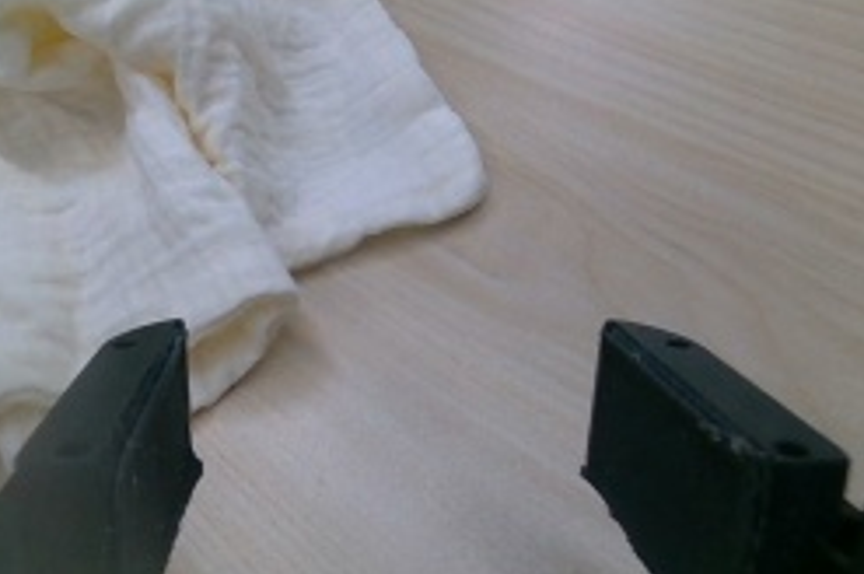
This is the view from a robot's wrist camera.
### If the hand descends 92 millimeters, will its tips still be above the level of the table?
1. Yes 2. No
2.

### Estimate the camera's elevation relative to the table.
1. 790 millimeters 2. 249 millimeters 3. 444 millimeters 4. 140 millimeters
4.

